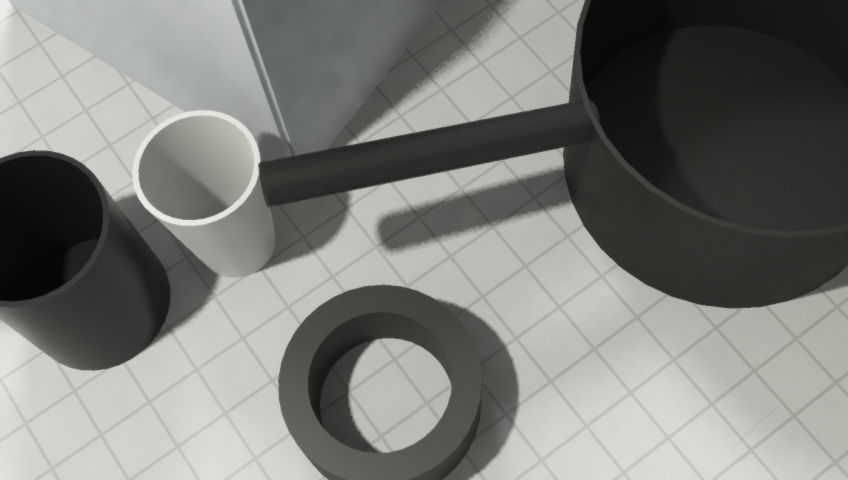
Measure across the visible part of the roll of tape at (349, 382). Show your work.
Real span ≈ 10.7 cm
Edge pixels: (278, 382), (481, 382)
Apparent span = 481 - 278 = 203 px
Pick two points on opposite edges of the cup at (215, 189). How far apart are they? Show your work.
Real span ≈ 6.2 cm
Edge pixels: (174, 233), (256, 146)
Apparent span = sqrt((256 - 174)^2 + (233 - 146)^2) = 120 px
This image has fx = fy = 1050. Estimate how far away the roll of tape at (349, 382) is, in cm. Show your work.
Depth = focal length * real span / apparent span = 1050 * 10.7 / 203 = 55.3 cm
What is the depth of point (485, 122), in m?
0.524
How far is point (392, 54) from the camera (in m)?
0.672
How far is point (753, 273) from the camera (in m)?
0.553
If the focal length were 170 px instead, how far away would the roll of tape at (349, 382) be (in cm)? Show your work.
Depth = focal length * real span / apparent span = 170 * 10.7 / 203 = 9.0 cm
